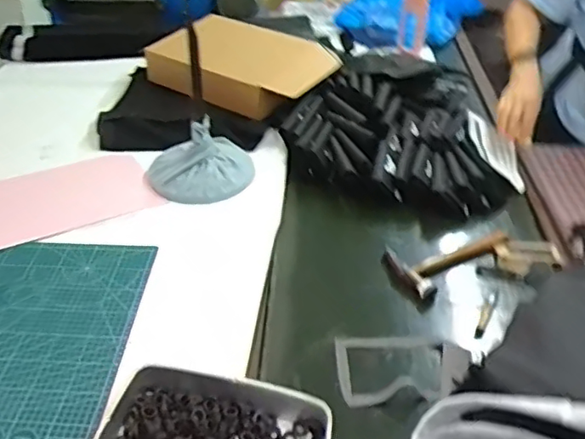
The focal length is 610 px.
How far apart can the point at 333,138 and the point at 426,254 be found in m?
0.34

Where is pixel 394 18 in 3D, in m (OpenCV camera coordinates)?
(0.310, -0.615, 1.865)

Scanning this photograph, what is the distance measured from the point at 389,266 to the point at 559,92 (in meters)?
0.65

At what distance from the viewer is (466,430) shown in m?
0.78

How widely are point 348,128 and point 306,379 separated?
1.947ft

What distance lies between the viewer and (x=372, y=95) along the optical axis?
139.8cm

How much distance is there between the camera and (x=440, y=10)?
5.989 ft

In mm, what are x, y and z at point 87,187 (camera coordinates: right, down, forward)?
(-420, -65, 1230)

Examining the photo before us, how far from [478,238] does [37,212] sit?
0.85m

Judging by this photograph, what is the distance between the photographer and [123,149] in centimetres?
131.1

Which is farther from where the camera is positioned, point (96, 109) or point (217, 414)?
point (96, 109)

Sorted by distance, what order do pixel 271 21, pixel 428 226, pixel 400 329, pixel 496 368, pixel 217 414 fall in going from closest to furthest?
pixel 217 414 → pixel 496 368 → pixel 400 329 → pixel 428 226 → pixel 271 21

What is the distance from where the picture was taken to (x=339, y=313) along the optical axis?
97.1cm

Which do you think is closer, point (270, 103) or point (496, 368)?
point (496, 368)

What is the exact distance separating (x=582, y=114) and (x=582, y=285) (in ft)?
2.02

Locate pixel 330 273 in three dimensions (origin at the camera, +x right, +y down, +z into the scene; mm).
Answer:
(65, 92, 1053)

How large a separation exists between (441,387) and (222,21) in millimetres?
1045

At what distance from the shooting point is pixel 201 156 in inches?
46.70

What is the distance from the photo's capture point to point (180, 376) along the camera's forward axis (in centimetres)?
78.3

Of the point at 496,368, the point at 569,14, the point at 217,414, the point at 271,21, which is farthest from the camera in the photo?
the point at 271,21

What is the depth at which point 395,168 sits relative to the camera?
122.3 centimetres

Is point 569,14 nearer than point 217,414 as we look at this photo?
No

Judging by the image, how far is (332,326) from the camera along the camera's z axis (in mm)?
952
